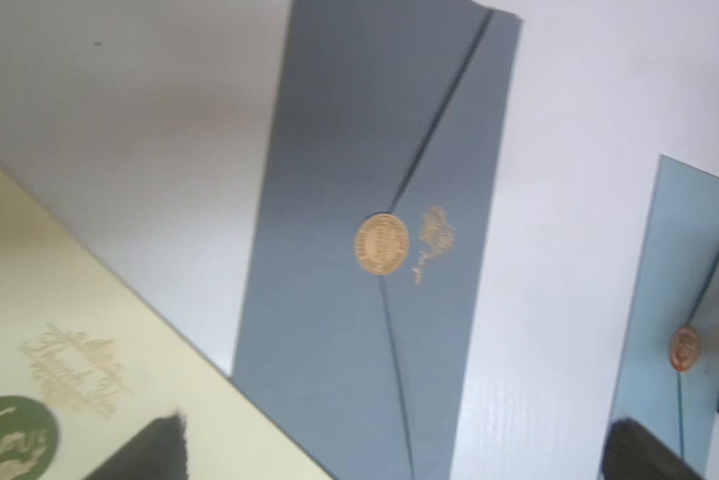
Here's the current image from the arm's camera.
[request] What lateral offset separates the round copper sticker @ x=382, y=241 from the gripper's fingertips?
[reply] 0.6 centimetres left
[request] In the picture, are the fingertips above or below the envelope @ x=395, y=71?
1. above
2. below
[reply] 2
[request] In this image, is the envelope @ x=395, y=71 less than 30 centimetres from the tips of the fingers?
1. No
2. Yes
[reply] 2
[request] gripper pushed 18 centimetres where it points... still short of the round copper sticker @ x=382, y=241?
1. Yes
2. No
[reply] 2
